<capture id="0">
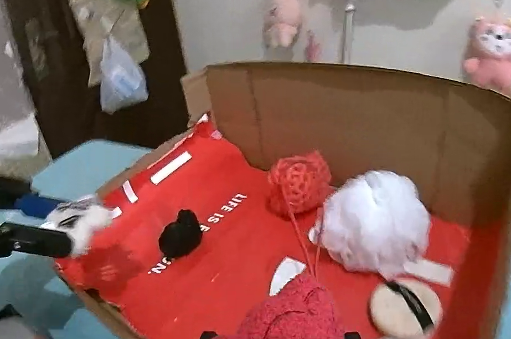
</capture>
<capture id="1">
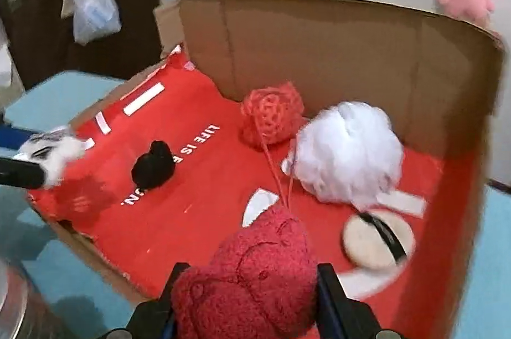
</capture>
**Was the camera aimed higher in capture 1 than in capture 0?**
no

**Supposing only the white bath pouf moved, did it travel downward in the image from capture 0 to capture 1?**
no

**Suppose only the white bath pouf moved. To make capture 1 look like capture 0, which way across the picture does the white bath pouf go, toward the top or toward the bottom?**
toward the bottom

